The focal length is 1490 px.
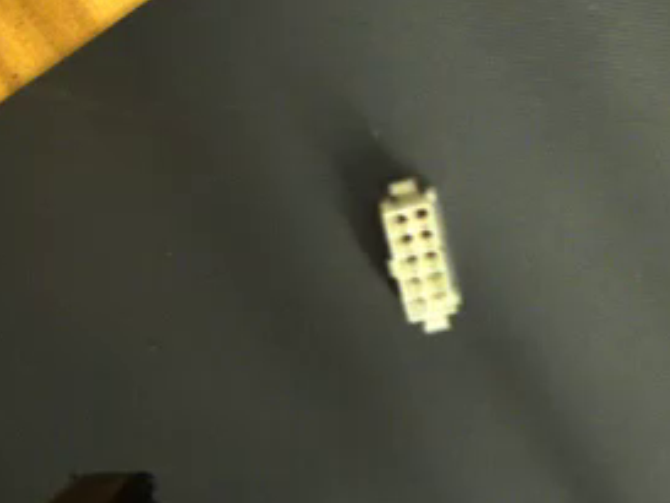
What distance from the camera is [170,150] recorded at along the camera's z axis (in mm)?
274

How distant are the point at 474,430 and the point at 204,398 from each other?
5.1cm

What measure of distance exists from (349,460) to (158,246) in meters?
0.054

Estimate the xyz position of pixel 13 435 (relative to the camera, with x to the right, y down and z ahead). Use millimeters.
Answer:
(-60, 35, 285)

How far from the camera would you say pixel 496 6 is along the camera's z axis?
26.6 cm

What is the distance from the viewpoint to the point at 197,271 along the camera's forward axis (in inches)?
10.94

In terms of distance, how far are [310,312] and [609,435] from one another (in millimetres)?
61

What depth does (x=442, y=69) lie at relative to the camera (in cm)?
26.9

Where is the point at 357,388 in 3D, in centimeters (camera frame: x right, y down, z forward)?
(0.4, 2.6, 28.0)

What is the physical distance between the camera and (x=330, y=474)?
0.928 ft

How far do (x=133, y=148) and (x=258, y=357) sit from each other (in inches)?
1.75

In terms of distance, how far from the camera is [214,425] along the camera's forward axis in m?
0.283

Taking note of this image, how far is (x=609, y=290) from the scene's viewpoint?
0.899 ft

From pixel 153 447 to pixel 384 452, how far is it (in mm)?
44

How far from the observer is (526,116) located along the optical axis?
0.884 feet

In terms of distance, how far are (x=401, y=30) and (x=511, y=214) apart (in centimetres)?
3.9

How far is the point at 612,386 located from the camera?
277 mm

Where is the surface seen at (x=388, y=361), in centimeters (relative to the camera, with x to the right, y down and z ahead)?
(1.0, 2.1, 27.8)
